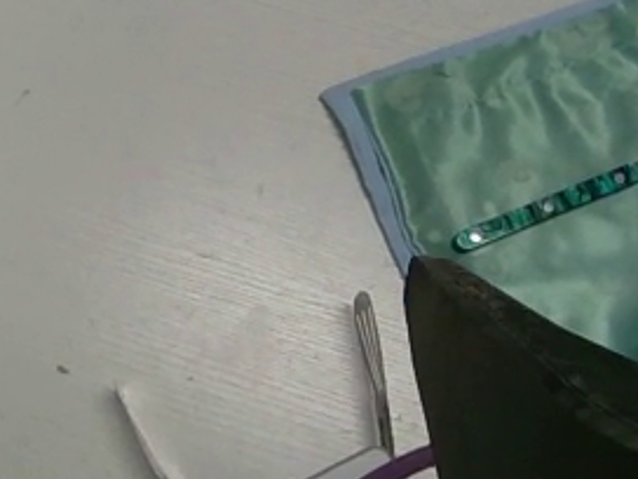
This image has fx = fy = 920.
(1) What distance separates the point at (547, 165) from the camera? Reply in plain English.
Solution: Somewhere near 56.5 cm.
(2) What's the depth of the point at (97, 83) in this frame? Reply in plain English.
Solution: Depth: 55.0 cm.
(3) What's the depth of the point at (317, 92) in this frame? Reply in plain English.
Solution: Maybe 56.4 cm.
(4) Based on this photo, what's the distance between the point at (317, 92) and the point at (547, 165)? Reply in plain English.
Solution: Around 14.2 cm.
(5) How far off is the point at (479, 3) from whoever took this picture? Reply in plain English.
Solution: Around 59.3 cm.
